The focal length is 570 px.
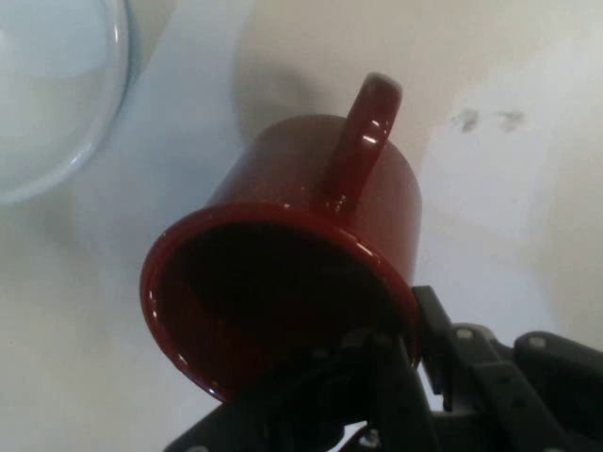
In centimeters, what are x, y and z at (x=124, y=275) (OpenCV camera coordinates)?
(-10.1, 2.9, 32.5)

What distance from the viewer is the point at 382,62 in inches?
10.98

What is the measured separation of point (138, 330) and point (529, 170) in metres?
0.23

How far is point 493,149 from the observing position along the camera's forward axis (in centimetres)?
28.4

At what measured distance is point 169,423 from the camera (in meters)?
0.35

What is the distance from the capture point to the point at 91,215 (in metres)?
0.32

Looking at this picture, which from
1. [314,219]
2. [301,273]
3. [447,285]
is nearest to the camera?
[314,219]

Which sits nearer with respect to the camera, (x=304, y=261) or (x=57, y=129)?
(x=304, y=261)

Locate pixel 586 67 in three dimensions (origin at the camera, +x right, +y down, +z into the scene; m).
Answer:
(0.133, -0.074, 0.270)

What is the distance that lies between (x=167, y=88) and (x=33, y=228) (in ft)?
0.37

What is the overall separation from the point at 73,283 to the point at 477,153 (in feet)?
0.77

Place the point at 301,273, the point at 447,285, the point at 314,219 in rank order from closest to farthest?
1. the point at 314,219
2. the point at 301,273
3. the point at 447,285

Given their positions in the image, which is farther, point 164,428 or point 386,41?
point 164,428

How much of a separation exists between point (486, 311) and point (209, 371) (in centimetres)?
17.0

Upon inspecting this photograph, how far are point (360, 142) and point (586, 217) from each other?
0.18 m

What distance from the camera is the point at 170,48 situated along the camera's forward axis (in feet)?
0.95

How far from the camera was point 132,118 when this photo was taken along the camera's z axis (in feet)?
0.98

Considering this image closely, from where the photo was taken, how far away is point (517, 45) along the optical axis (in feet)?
0.89

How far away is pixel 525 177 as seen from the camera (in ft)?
0.94

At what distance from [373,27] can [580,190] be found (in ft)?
0.43

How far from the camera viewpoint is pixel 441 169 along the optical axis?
0.29 metres

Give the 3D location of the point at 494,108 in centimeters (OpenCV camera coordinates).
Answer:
(9.3, -5.7, 27.9)

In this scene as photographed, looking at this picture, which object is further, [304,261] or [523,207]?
[523,207]
